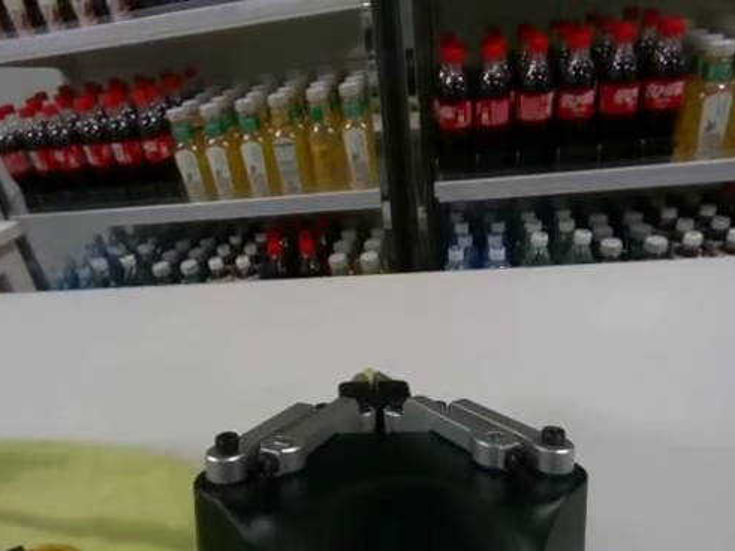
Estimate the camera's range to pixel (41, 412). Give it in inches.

14.9 inches.

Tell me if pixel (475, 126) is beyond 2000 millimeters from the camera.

No.

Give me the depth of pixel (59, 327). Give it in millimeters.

492 millimeters.

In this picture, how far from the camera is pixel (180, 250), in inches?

49.1 inches.

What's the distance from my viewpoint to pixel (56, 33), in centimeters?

94.8 centimeters.

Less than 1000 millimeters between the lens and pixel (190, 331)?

Yes.

